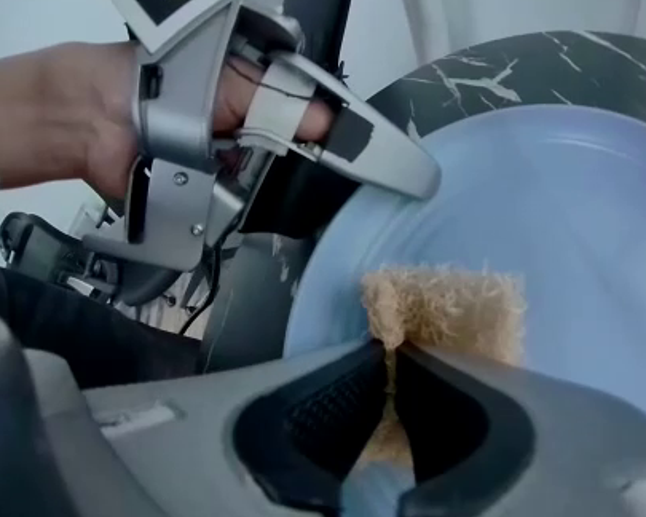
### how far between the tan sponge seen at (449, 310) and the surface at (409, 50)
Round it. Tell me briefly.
Roughly 42 inches in a straight line.

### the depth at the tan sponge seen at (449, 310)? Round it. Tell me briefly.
4 inches from the camera.

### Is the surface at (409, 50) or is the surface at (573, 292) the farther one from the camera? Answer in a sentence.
The surface at (409, 50) is further.

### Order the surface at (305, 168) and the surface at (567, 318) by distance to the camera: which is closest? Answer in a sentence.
That's the surface at (567, 318).

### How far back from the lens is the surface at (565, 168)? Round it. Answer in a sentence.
I'd say 3 inches.

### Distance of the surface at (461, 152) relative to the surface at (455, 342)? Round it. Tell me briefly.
Looks like 4 inches.

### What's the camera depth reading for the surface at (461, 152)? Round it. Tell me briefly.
5 inches from the camera.

